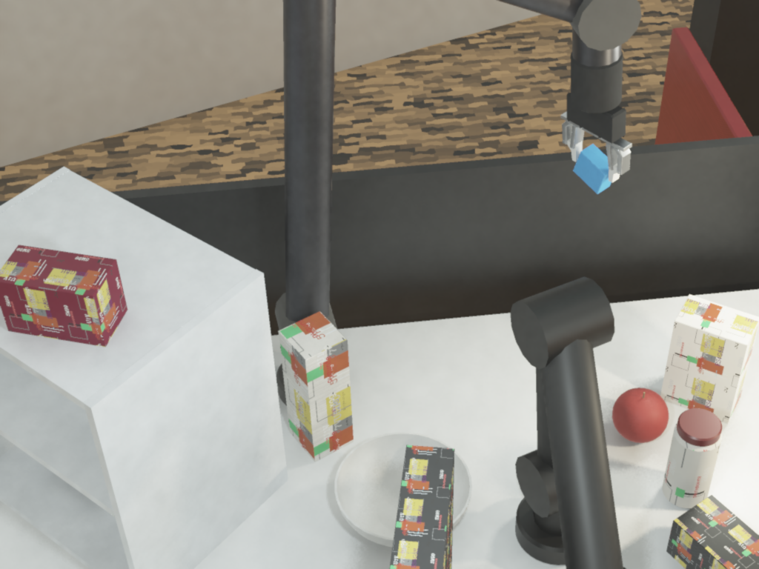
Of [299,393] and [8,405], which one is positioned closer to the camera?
[8,405]

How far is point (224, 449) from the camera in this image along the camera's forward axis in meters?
1.517

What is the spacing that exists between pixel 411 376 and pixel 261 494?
31.3 cm

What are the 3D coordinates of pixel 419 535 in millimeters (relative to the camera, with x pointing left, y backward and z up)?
(-41, -1244, -258)

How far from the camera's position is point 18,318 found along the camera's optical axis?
134.6 cm

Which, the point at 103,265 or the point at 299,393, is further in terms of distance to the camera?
the point at 299,393

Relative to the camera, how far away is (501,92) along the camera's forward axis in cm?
400.6

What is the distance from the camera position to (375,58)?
164.04 inches

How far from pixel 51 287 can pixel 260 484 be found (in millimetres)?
461

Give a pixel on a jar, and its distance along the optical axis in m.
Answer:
(692, 457), 1.554 m

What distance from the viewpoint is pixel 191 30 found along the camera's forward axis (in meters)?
3.782

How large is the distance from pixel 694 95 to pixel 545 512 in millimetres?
1454

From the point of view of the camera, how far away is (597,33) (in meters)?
1.460

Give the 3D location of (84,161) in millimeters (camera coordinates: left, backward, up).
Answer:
(918, -3779, 385)

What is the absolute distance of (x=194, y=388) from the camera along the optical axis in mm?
1412

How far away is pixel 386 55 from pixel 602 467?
3.025 m

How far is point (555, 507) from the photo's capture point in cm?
148.3
